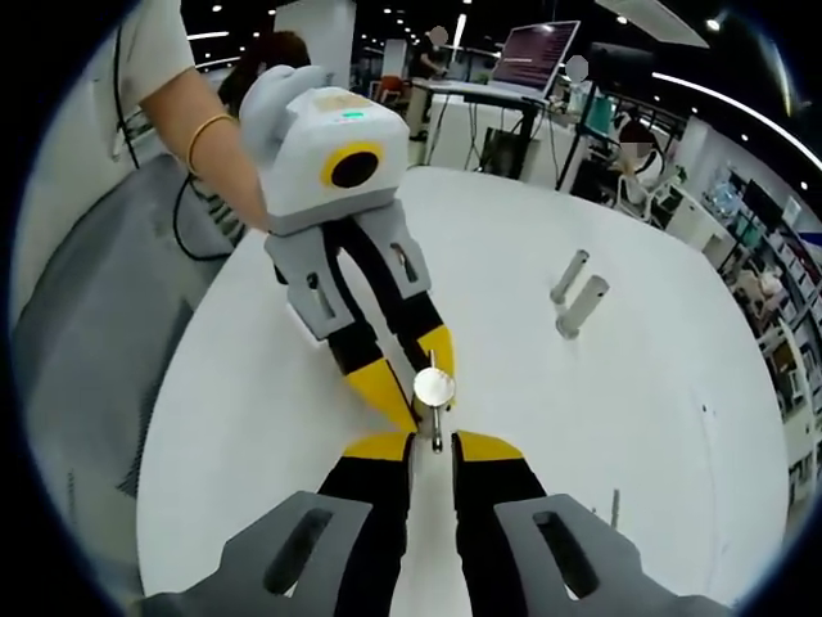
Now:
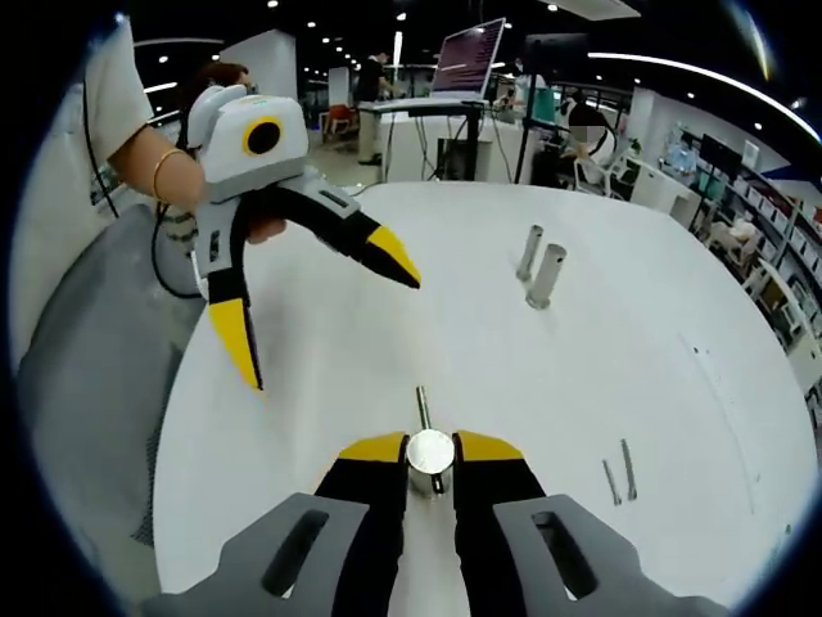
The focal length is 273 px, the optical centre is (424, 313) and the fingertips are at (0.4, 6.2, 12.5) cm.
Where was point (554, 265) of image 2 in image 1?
[593, 298]
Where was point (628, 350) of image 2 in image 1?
[642, 397]
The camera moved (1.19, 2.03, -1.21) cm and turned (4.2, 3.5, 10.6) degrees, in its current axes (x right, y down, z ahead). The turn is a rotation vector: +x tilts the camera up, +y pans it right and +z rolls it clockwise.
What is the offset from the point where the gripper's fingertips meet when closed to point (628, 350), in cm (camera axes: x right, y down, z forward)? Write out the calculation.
Match in image 1: (642, 397)
Lens distortion: too large to triangulate
Depth ≈ 21.8 cm
Right of the camera ≈ 20.6 cm
Down from the camera ≈ 3.7 cm
Offset = (right, down, depth) − fingertips = (20.6, 3.7, 21.8) − (0.4, 6.2, 12.5) = (20.2, -2.5, 9.3) cm
Would the fingertips close on that exact spot? no
